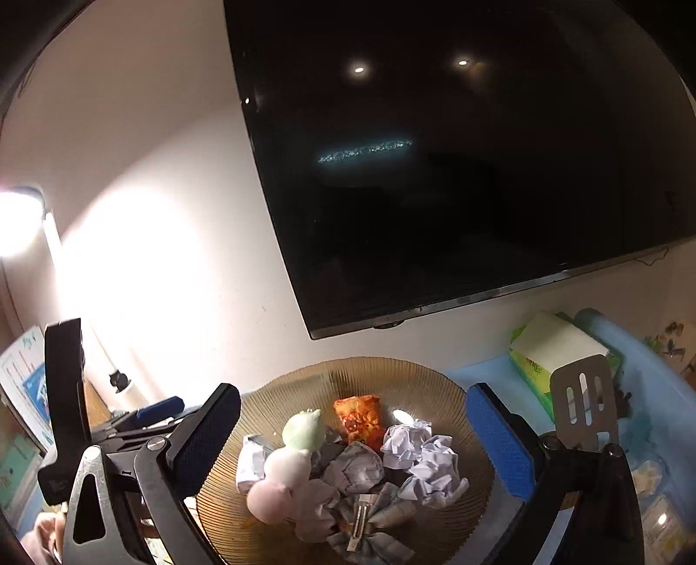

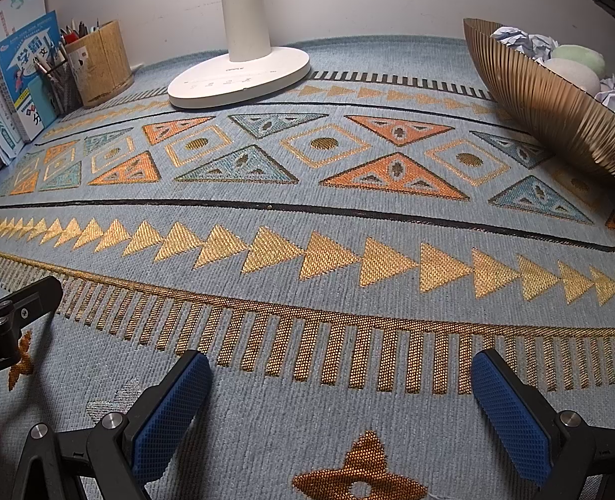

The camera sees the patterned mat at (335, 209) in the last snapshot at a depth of 6.1in.
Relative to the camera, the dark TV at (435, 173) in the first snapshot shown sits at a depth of 6.9in.
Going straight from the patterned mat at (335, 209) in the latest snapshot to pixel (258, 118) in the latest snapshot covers 4.9in.
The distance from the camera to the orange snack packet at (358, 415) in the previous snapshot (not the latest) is 11.2in.
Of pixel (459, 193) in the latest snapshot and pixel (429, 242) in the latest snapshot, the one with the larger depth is pixel (459, 193) in the latest snapshot.
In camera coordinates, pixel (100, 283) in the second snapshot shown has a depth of 5.5in.
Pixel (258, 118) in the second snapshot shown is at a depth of 9.1in.
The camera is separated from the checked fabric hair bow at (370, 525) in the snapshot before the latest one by 6.4in.
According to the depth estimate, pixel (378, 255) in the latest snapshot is 5.3in from the camera.
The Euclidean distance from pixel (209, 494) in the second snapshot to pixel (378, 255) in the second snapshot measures 4.6in.
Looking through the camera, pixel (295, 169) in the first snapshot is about 7.0in away.
